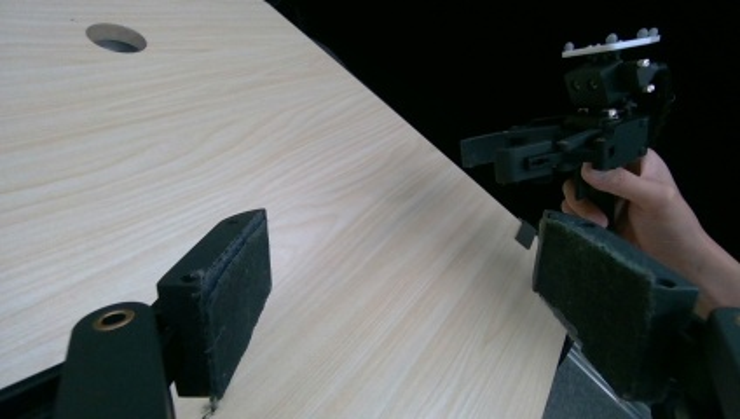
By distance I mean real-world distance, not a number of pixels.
d(the spot at (424,281), the spot at (86,180)): 273 millimetres
the spot at (53,341) to the spot at (187,112) dist: 217 millimetres
point-to-point distance the spot at (589,72)–the spot at (431,334): 238 millimetres
measured depth of the spot at (424,281): 340 millimetres
estimated depth of the spot at (431,334): 307 millimetres
